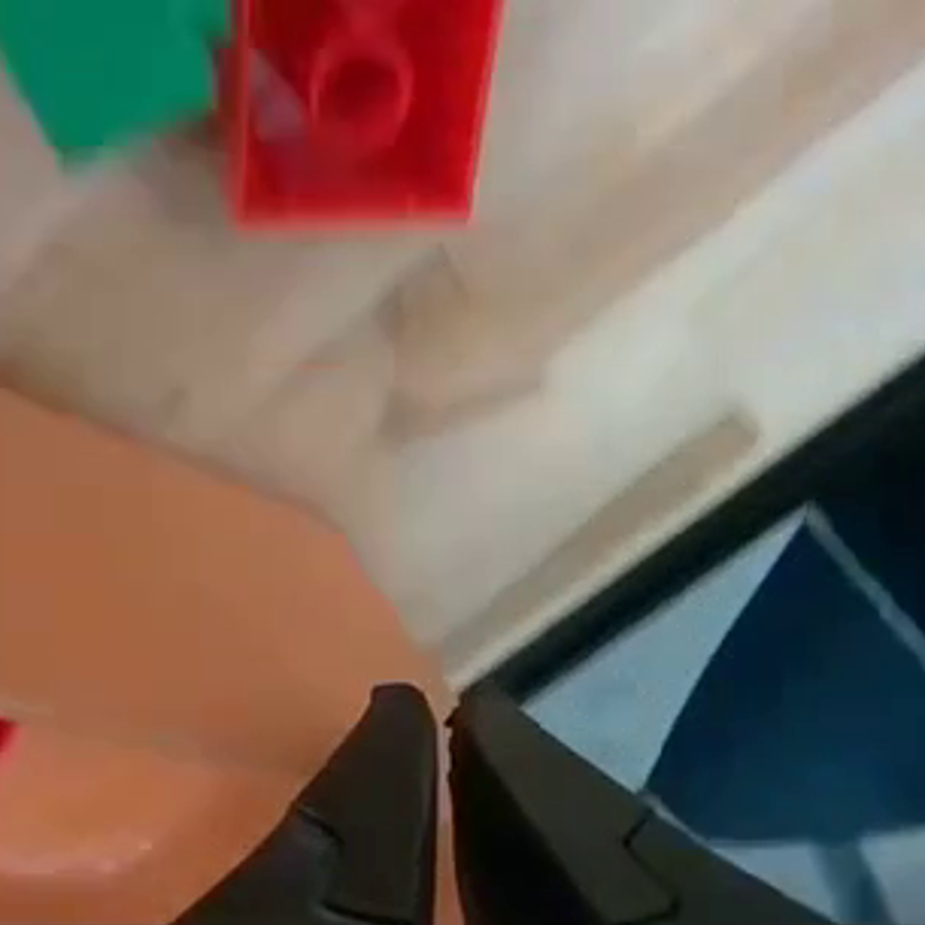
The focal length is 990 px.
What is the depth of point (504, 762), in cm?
8.4
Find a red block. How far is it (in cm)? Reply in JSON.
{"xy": [356, 74], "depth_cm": 11.4}
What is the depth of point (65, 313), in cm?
14.8
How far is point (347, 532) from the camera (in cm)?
19.4
